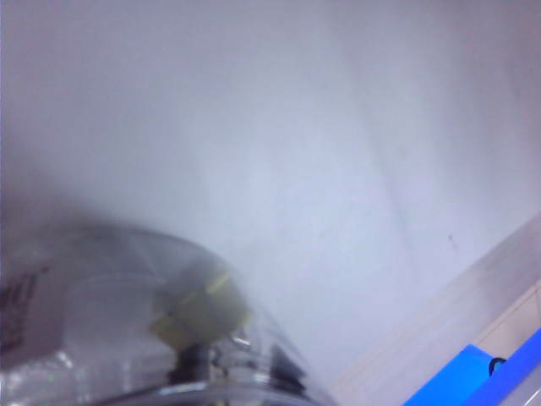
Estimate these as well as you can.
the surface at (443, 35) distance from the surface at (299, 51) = 0.06 meters.
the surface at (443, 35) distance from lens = 0.13 meters.
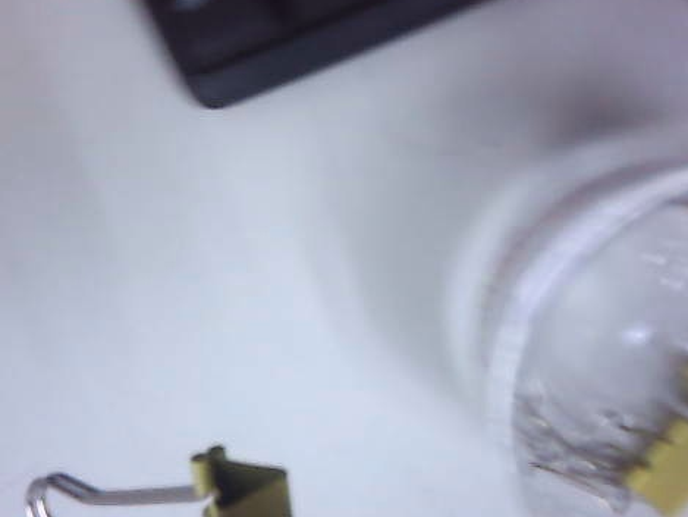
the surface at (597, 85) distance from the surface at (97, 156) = 0.14 meters.
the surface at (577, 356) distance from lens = 0.19 meters.
